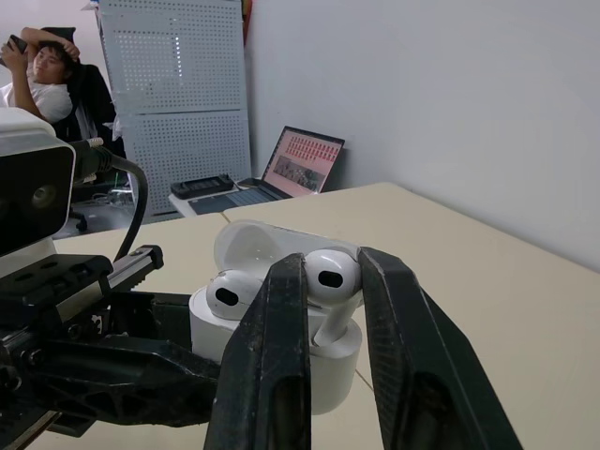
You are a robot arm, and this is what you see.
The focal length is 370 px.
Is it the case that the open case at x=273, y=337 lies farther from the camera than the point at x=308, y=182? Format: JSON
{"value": false}
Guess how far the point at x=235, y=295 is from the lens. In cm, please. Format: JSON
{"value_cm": 10.6}
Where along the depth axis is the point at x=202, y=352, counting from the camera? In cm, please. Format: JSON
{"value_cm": 11.0}
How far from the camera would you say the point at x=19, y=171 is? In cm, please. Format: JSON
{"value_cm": 11.8}
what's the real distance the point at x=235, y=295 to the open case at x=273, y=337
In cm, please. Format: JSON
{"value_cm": 4.3}
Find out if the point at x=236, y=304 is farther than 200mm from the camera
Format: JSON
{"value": false}
